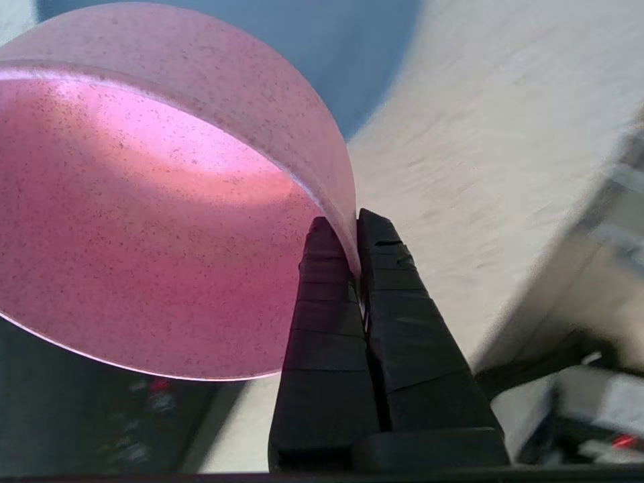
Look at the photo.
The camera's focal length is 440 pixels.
For my depth test, please say which of the pink bowl located at (104, 222) and point (459, 252) is the farther object.
(A) point (459, 252)
(B) the pink bowl located at (104, 222)

(A)

For point (112, 251) and point (7, 155), how much farther from the camera is the first?
(A) 33 mm
(B) 16 mm

(A)

Distance of point (185, 188) from the lens?
(A) 858 mm
(B) 81 mm
(C) 392 mm
(D) 179 mm

(D)

depth of point (615, 29) relative to point (62, 176), how much more
(A) 8 mm
(B) 16 mm
(C) 4 mm
(D) 30 mm

(D)

How far does the camera sit from point (107, 292)?
(A) 167 mm
(B) 330 mm
(C) 235 mm

(A)

